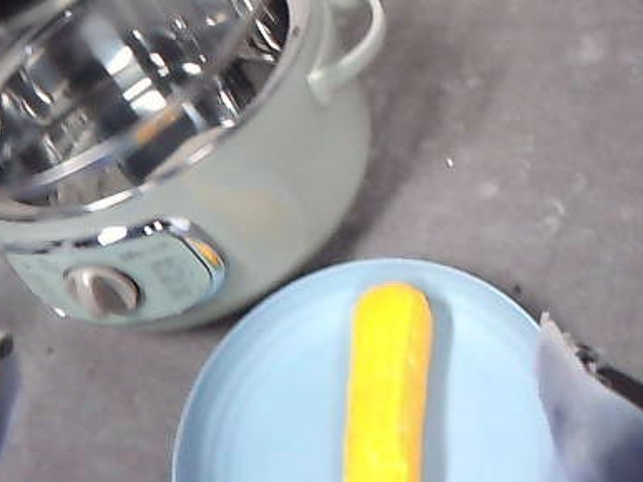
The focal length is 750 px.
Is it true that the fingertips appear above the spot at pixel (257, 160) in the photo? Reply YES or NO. NO
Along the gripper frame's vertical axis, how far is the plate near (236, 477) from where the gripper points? down 19.5 cm
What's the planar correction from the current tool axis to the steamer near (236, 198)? left 2.4 cm, down 6.0 cm
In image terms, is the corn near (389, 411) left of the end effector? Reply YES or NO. NO
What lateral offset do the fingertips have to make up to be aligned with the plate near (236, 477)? left 2.4 cm
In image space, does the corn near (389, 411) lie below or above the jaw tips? below
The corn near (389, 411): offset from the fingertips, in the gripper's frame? right 4.9 cm, down 13.9 cm, forward 17.3 cm
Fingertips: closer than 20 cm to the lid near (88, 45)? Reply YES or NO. NO
